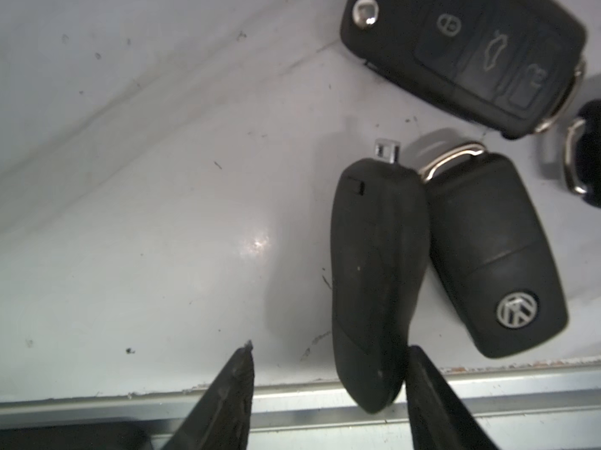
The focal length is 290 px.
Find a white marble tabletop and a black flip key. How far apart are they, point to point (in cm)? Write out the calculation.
White marble tabletop: pixel (101, 205), depth: about 9.9 cm
Black flip key: pixel (493, 250), depth: about 8.5 cm
Gap across the image: about 12.9 cm
Depth gap = 9.9 - 8.5 = 1.4 cm
Distance = sqrt(gap across the image^2 + depth gap^2) = sqrt(12.9^2 + 1.4^2) = 13.0 cm
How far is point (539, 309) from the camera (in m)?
0.089
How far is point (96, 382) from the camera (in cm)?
12.8
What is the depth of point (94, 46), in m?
0.087
